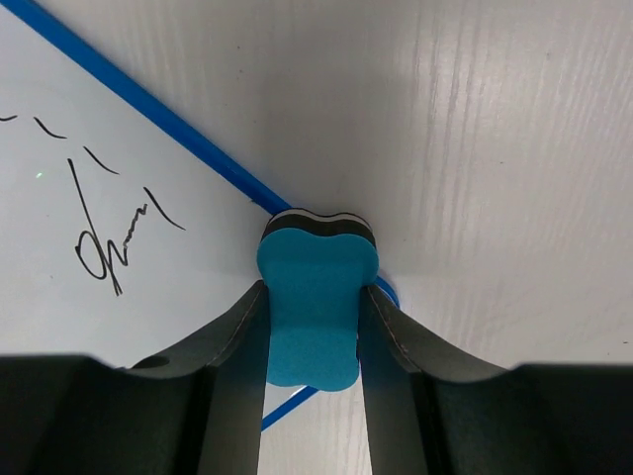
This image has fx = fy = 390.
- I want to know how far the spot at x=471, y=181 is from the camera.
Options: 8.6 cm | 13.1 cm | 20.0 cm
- 13.1 cm
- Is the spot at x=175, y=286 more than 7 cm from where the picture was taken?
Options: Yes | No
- Yes
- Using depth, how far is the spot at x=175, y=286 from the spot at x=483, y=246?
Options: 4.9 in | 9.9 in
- 4.9 in
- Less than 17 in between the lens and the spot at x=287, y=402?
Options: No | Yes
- Yes
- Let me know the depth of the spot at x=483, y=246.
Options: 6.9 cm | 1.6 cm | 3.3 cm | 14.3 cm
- 14.3 cm
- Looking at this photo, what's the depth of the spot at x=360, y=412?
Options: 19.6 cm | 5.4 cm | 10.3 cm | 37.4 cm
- 19.6 cm
